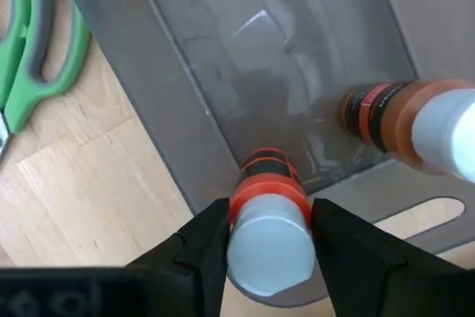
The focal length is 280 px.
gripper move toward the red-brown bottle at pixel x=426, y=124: 0.045 m right / 0.036 m up / 0.013 m back
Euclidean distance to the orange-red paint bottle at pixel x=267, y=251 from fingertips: 0.031 m
